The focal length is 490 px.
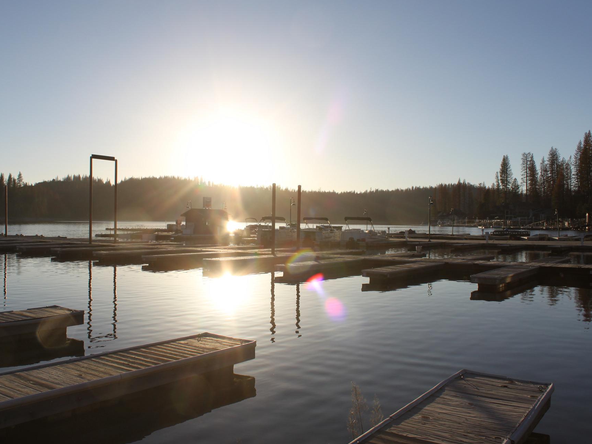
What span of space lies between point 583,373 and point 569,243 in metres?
37.5

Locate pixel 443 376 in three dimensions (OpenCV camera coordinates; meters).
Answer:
(2.57, 2.71, 8.69)

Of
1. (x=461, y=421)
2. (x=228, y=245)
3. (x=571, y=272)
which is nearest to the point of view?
(x=461, y=421)

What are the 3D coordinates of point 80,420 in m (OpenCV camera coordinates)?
(-2.92, 2.69, 6.53)

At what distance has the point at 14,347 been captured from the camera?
411 inches

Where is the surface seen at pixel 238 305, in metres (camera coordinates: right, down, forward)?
(-1.91, 2.77, 16.16)

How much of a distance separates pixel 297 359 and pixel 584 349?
261 inches

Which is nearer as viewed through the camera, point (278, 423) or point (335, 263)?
point (278, 423)

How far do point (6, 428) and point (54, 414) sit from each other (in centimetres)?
56

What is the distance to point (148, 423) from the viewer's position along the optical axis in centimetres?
669

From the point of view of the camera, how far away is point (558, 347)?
37.2ft

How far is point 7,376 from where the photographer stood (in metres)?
6.71

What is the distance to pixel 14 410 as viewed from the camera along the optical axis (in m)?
5.62

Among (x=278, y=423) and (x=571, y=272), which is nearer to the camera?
(x=278, y=423)

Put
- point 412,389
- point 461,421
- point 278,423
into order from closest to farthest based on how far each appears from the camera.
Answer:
point 461,421 < point 278,423 < point 412,389

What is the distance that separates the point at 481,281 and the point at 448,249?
2722 centimetres

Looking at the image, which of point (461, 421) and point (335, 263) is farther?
point (335, 263)

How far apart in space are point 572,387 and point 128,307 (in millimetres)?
12057

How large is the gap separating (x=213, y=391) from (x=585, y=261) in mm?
33567

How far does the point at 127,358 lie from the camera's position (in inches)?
299

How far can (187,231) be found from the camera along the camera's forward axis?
5167 cm

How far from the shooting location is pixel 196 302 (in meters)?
16.6

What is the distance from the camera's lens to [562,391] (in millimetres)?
8335
